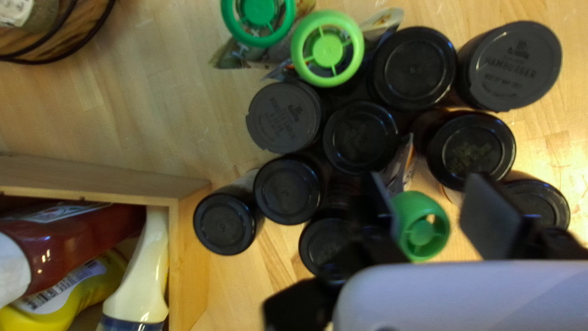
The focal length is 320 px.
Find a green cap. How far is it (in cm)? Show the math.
Location: (423, 228)
Endpoints: (397, 194), (438, 252)
Size in the image = √((438 - 397)² + (252 - 194)²) = 71 px
Real size ≈ 3.2 cm
Depth = focal length · real size / size in the image = 320 · 3.2 / 71 = 14.4 cm
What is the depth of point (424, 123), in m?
0.18
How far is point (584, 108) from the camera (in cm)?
25.0
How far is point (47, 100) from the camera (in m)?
0.34
